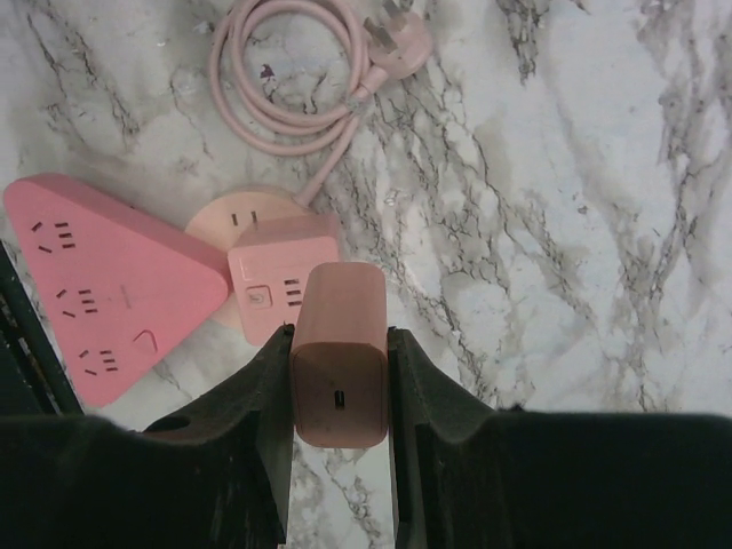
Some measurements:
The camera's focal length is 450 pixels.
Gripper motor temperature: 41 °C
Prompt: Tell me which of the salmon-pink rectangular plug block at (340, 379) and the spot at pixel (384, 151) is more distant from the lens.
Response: the spot at pixel (384, 151)

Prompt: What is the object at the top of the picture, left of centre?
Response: It is a coiled pink power cable with a plug on its end.

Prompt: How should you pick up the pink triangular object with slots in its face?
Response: Grip it firmly by its sides

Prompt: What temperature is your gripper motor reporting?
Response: 41 °C

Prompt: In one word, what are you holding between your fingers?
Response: Block

